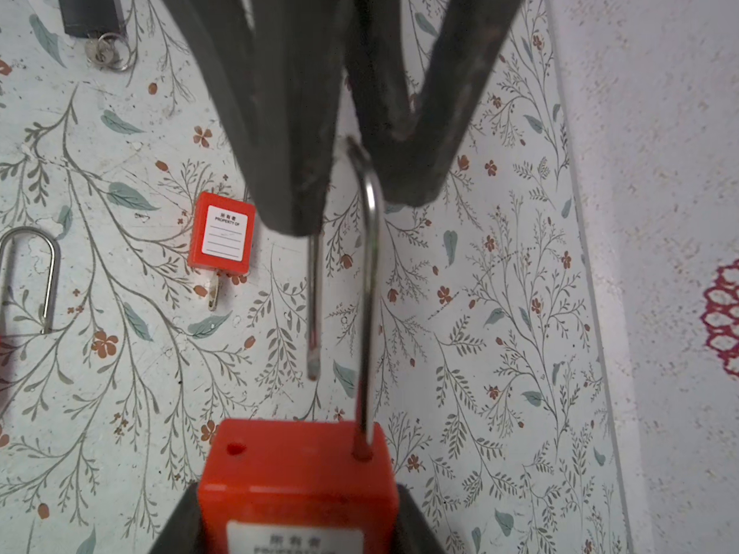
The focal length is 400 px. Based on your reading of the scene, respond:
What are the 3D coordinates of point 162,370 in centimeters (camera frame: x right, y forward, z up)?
(-13.5, 23.9, -5.7)

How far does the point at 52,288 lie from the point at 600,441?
0.57 metres

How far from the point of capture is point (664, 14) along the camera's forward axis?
0.48m

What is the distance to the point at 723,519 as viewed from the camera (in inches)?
20.32

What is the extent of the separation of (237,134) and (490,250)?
0.39 meters

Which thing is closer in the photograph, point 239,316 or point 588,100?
point 239,316

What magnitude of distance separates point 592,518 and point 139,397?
1.674 ft

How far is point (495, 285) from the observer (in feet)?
1.42

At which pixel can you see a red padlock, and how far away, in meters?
(296, 489), 0.072 meters

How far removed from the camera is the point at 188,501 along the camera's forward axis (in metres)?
0.07

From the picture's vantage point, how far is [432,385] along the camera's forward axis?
37.5 centimetres

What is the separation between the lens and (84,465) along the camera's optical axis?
20.9 centimetres

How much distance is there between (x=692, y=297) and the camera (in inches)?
19.97

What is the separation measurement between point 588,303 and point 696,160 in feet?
0.56

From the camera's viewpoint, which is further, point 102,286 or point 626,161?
point 626,161

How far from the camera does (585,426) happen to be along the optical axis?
50.4 centimetres

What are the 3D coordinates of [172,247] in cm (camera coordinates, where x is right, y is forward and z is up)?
(-13.3, 24.8, 1.8)

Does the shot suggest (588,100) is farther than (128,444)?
Yes
